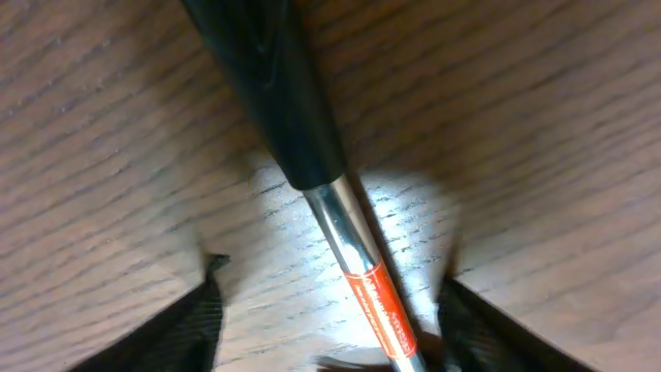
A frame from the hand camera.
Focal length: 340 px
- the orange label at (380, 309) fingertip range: 1.6 cm
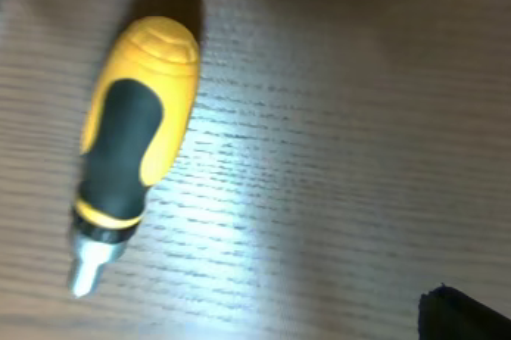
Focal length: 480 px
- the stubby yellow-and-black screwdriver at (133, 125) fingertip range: 5.9 cm
